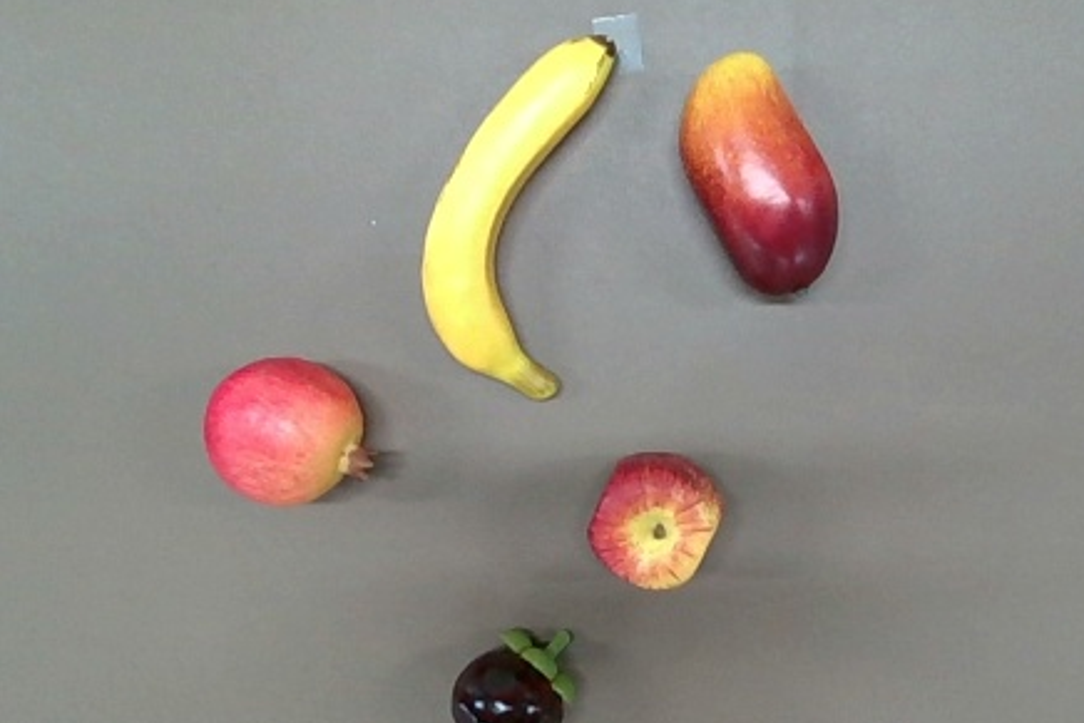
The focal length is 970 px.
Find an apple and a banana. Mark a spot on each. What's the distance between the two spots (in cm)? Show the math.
Apple: at (660, 513), depth ≈ 48.6 cm
Banana: at (560, 85), depth ≈ 47.7 cm
Offset across the image ≈ 21.8 cm
Depth offset = 48.6 − 47.7 = 0.9 cm
Distance = √(offset across the image² + depth offset²) = √(21.8² + 0.9²) = 21.8 cm
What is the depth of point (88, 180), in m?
0.524
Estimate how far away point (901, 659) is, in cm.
55.4
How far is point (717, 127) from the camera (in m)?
0.462
